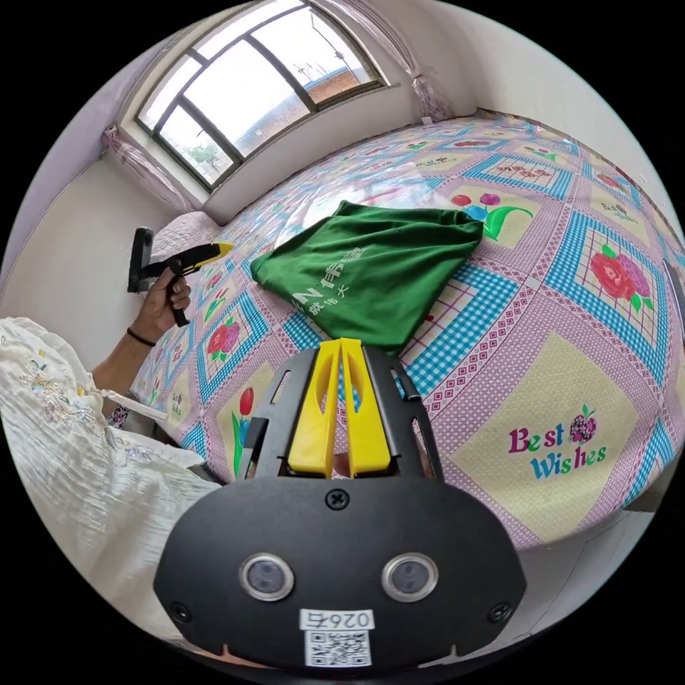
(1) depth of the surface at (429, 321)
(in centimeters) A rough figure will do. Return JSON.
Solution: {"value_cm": 25}
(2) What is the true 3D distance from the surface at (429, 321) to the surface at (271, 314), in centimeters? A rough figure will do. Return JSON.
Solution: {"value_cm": 34}
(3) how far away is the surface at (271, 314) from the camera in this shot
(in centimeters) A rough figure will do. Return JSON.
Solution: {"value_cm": 44}
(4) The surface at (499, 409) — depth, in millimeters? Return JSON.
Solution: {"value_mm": 169}
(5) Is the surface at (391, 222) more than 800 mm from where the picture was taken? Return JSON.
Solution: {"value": false}
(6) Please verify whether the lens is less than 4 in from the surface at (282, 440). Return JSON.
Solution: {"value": true}
